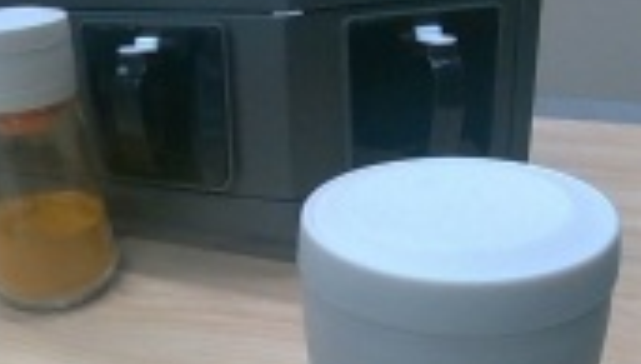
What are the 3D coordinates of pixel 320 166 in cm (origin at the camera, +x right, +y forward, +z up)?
(0.0, 43.4, 0.7)

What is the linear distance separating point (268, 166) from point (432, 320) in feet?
1.006

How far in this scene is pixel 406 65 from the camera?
0.431 m

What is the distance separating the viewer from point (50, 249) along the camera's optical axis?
408 millimetres

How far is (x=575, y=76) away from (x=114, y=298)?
5.142ft

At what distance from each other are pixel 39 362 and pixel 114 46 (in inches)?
7.04

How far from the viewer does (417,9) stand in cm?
42.3

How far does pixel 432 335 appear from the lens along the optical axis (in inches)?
5.32

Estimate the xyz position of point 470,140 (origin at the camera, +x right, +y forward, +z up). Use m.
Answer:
(0.081, 0.454, 0.021)

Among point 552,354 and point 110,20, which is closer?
point 552,354

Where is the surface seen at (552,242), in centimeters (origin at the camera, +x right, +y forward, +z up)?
(4.0, 14.2, -1.1)

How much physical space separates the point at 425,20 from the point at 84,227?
20.4 centimetres

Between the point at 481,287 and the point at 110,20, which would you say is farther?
the point at 110,20

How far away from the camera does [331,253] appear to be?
5.62 inches

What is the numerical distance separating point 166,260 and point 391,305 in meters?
0.351

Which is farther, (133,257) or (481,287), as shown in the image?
(133,257)

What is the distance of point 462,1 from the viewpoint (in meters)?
0.430

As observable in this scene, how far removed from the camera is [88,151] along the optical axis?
1.398 ft

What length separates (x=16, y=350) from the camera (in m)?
0.381

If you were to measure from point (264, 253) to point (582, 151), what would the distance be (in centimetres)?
28.0

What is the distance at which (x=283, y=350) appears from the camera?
373 millimetres
